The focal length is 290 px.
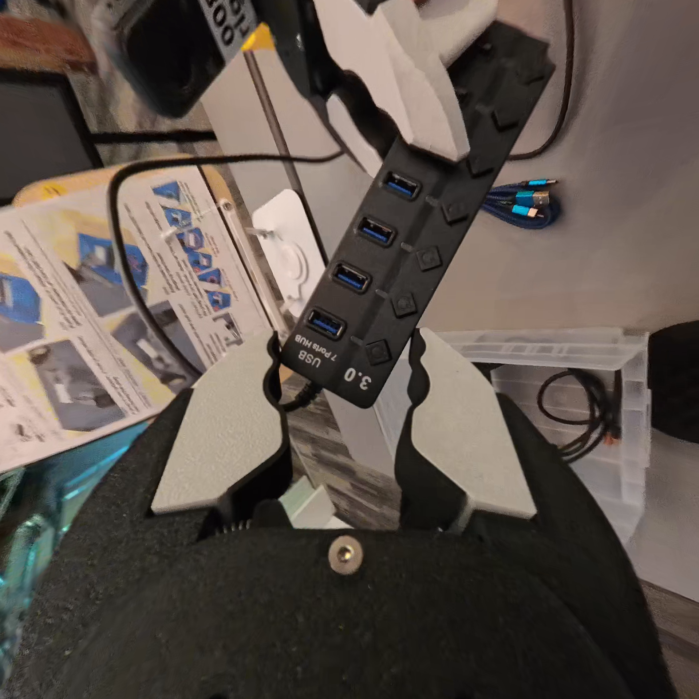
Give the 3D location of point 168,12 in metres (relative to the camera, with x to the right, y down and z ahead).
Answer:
(-0.082, -0.152, 0.133)

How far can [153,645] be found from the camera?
0.130ft

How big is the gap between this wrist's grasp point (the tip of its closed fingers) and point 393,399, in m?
0.356

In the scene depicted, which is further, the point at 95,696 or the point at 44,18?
the point at 44,18

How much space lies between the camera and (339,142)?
182 millimetres

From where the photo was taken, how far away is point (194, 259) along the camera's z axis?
1.309 feet

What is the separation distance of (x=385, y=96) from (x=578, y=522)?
0.152 m

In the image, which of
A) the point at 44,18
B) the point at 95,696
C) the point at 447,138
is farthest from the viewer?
the point at 44,18

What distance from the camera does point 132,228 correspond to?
367 mm

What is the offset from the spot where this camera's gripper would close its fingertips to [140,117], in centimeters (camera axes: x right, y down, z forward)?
(-146.9, -162.2, 191.7)

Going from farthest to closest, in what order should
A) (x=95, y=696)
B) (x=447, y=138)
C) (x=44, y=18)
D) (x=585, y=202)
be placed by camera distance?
(x=44, y=18)
(x=585, y=202)
(x=447, y=138)
(x=95, y=696)

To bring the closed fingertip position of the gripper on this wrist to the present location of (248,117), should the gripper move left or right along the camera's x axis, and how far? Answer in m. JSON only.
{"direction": "left", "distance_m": 0.165}

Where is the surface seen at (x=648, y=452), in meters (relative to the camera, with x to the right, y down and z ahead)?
(0.302, 0.104, 0.295)

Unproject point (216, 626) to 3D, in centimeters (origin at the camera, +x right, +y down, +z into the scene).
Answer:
(-1.9, 3.9, 4.1)

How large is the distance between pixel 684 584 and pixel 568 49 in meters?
0.600

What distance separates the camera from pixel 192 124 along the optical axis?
5.623 ft

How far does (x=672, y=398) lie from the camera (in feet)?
0.909

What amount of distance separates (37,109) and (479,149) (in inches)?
38.46

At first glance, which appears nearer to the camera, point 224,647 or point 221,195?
point 224,647

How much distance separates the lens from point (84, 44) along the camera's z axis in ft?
6.567

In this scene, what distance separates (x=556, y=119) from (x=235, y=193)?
6.201 feet

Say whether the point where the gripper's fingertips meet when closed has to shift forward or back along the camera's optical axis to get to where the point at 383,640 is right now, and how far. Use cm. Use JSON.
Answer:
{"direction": "back", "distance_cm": 10.3}

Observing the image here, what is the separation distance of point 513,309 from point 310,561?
37.3cm

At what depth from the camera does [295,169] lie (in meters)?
0.468

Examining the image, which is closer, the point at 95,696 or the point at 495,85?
the point at 95,696

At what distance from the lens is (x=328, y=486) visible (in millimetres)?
3203

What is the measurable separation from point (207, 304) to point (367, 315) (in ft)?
1.191
